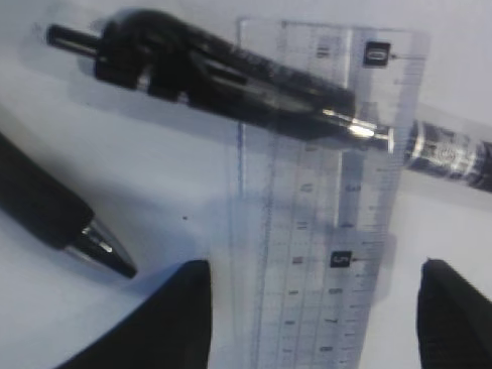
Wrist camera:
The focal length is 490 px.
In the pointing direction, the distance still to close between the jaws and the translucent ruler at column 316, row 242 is 0.5 cm.
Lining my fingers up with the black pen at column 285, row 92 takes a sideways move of 0.6 cm to the left.
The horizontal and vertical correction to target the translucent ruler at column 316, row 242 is 0.0 cm to the left and 1.2 cm up.
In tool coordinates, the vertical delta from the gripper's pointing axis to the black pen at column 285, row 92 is 5.1 cm up.
